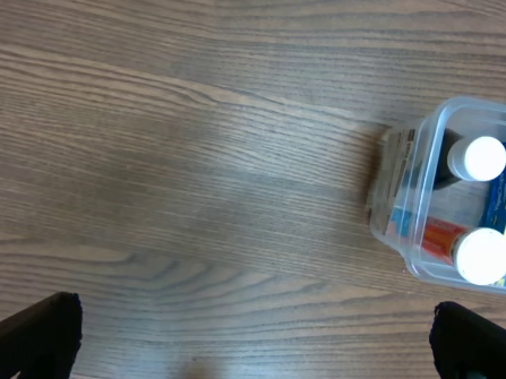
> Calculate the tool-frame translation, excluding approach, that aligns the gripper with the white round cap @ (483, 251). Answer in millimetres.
To line the gripper up with the white round cap @ (483, 251) in its own frame, it should move 136 millimetres right and 58 millimetres down.
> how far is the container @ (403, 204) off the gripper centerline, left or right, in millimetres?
I need to move sideways to line up with the container @ (403, 204), and the move is 112 millimetres right.
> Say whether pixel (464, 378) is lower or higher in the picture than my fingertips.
Pixel (464, 378) is lower in the picture.
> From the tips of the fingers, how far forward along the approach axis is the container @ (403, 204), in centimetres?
The forward offset of the container @ (403, 204) from the gripper's fingertips along the gripper's axis is 17.0 centimetres.
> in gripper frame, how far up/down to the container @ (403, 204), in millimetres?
The gripper's vertical error to the container @ (403, 204), expressed in its own frame, is 62 millimetres down.
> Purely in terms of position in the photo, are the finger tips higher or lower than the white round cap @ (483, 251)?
In the photo, the finger tips appear lower than the white round cap @ (483, 251).
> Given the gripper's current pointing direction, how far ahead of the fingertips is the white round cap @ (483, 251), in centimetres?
Along the gripper's pointing direction, the white round cap @ (483, 251) lies ahead of the fingertips by 10.6 centimetres.
